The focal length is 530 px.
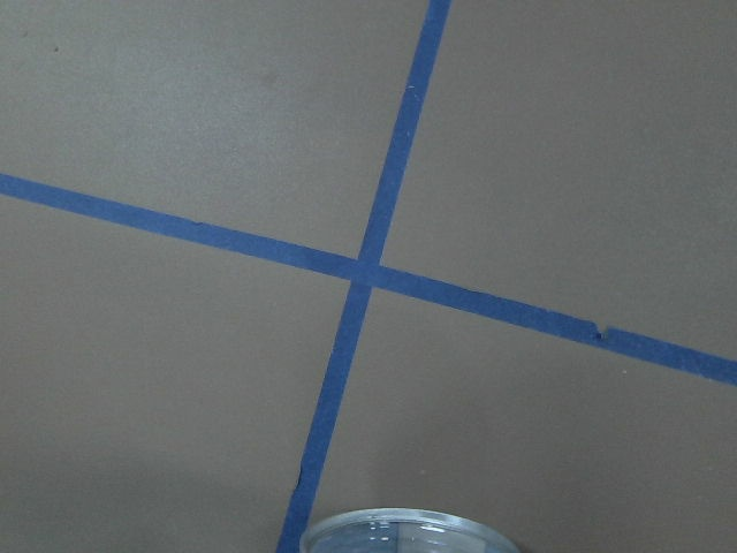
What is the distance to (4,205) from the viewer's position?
0.27 meters

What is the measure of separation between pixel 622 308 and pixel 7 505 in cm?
29.4

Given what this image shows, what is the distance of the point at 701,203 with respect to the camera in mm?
228

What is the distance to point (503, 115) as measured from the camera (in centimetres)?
24.2

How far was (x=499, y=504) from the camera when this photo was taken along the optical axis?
225 millimetres

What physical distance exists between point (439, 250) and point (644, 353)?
96 mm

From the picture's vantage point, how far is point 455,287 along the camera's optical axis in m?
0.24

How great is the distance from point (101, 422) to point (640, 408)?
9.42 inches

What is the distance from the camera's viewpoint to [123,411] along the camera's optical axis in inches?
9.75

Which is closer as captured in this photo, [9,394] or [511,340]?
[511,340]

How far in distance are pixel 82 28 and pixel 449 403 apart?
261 mm

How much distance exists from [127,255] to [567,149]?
21.0cm

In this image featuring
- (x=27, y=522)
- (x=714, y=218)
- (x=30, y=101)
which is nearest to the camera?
(x=714, y=218)

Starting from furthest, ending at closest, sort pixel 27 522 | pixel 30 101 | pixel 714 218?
pixel 30 101 → pixel 27 522 → pixel 714 218

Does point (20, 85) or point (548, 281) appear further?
point (20, 85)

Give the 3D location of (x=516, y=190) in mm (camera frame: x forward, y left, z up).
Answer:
(238, -66, 39)

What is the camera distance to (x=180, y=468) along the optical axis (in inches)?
9.52

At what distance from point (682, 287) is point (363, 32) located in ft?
0.60

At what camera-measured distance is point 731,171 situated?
0.23 meters

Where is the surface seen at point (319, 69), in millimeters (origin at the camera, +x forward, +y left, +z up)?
(255, 23, 100)

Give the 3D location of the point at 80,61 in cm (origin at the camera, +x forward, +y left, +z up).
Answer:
(27.1, 14.7, 11.0)

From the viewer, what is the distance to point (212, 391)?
0.24 metres
